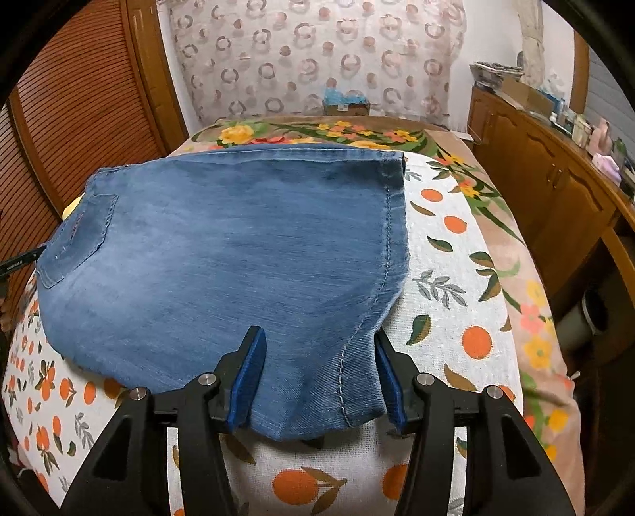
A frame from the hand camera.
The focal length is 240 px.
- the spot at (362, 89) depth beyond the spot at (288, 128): 0.4 meters
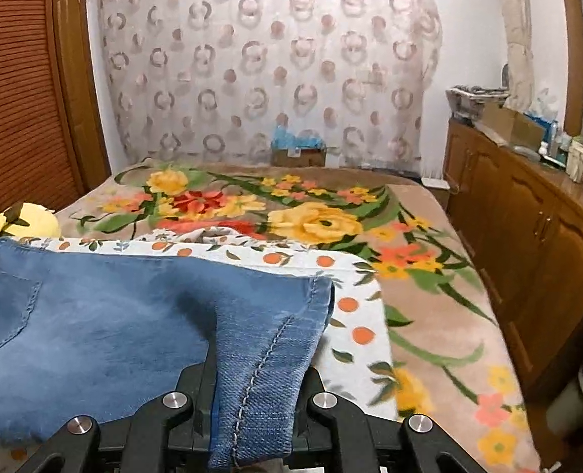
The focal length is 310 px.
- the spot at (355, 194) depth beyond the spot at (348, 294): 1.0 meters
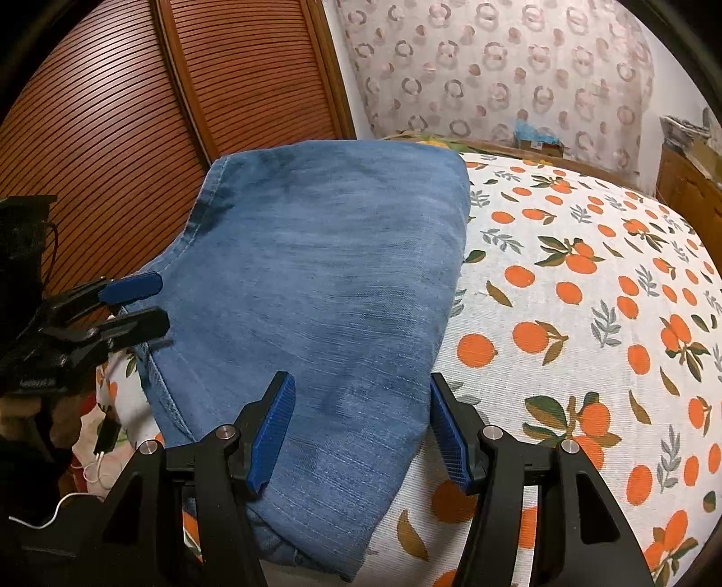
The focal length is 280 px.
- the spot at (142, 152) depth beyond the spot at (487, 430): 0.5 meters
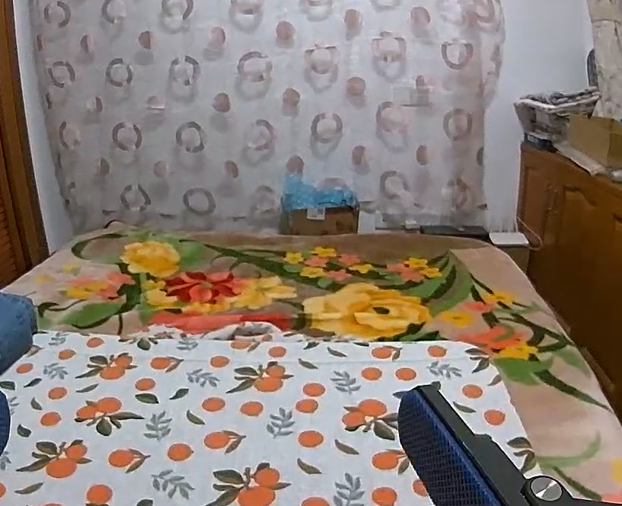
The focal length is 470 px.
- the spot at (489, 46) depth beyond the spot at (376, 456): 1.6 meters
